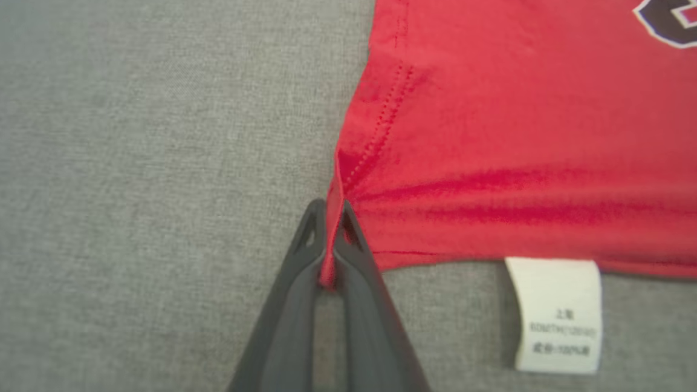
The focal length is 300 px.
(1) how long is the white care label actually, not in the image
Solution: about 3.4 centimetres
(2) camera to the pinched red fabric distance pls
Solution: about 8.4 centimetres
